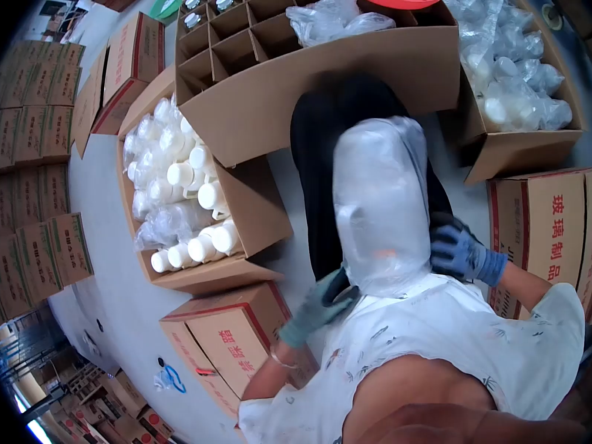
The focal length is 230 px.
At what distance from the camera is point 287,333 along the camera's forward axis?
0.347 meters

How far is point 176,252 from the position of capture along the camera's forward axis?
73.5 cm

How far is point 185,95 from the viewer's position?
1.526 feet

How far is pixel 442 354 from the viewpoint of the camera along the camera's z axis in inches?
6.00

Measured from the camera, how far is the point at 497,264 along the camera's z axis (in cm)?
26.1

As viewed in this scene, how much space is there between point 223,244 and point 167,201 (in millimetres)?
361

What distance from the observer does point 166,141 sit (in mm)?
663

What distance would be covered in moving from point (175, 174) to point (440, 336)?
2.606 feet

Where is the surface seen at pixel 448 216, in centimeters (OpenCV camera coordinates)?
(25.4, -0.8, 31.6)

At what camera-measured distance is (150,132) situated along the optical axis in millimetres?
727

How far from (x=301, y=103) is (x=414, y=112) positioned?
0.267 m

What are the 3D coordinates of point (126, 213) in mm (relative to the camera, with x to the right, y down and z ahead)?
(-807, -40, 854)

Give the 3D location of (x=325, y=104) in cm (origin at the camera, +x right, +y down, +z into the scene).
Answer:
(5.1, -21.4, 37.0)

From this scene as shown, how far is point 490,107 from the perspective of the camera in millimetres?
367

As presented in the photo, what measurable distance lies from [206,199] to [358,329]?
1.798ft

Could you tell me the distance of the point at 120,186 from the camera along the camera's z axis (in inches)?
33.09

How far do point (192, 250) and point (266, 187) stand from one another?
0.343 m

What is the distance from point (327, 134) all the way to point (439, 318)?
34.2 centimetres
